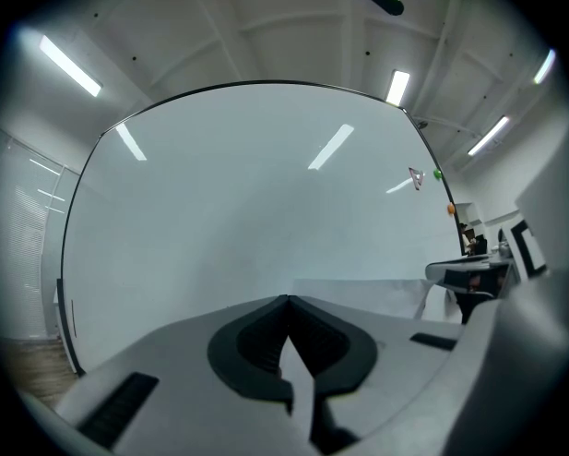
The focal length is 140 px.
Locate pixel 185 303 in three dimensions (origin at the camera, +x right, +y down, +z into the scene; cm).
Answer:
(-14.0, 10.7, 16.0)

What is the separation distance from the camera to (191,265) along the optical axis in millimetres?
173

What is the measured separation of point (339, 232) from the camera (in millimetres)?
195

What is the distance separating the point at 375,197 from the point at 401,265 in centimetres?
12.5

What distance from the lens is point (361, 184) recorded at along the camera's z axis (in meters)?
0.22

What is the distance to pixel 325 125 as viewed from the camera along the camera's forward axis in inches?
9.78

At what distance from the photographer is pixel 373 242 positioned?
0.636 ft

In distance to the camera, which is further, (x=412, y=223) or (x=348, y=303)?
(x=412, y=223)

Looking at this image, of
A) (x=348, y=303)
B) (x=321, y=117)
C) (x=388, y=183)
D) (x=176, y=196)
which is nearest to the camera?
(x=348, y=303)

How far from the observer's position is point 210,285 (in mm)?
169

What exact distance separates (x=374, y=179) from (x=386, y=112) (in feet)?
1.04

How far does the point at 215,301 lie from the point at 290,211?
163mm

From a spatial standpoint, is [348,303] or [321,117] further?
[321,117]

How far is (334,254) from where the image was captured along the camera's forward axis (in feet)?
0.61

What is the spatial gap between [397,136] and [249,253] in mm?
450

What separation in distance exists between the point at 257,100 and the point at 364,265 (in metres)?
0.41

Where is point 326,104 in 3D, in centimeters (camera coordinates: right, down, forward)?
(10.4, -30.8, 27.1)

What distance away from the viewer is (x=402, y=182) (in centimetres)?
22.7

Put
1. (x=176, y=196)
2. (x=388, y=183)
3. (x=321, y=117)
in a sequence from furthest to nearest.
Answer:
(x=321, y=117) > (x=388, y=183) > (x=176, y=196)

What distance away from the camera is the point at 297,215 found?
0.20 meters

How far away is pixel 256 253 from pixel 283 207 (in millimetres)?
75

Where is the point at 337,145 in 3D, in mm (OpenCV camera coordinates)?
(101, -160, 235)
